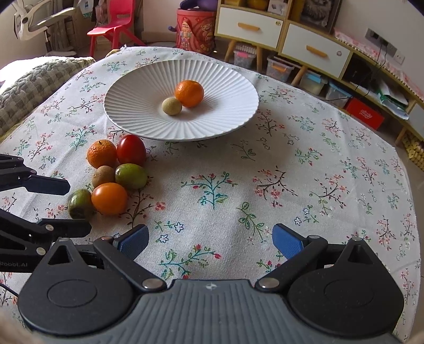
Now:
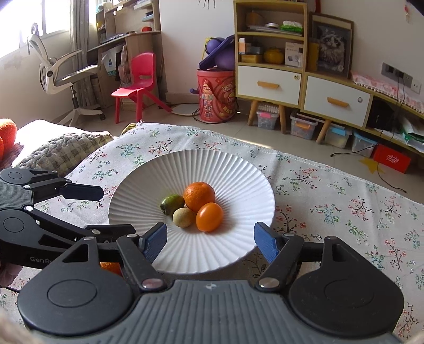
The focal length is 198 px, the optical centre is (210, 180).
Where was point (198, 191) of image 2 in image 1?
[189, 86]
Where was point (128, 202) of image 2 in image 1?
[120, 100]
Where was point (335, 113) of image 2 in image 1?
[313, 61]
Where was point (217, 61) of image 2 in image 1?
[199, 2]
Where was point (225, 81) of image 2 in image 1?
[204, 21]
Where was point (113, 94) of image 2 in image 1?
[88, 33]
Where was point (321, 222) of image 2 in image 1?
[298, 127]
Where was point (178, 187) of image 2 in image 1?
[168, 89]
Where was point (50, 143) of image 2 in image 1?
[35, 70]
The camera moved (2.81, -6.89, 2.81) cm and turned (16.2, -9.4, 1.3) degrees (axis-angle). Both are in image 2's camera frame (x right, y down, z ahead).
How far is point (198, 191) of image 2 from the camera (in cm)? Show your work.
Same point in image 1: (189, 86)
Lens distortion: too large to triangulate
Estimated depth: about 24.6 cm
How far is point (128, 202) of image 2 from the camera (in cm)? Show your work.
Same point in image 1: (120, 100)
Lens distortion: too large to triangulate
Estimated depth: about 24.9 cm
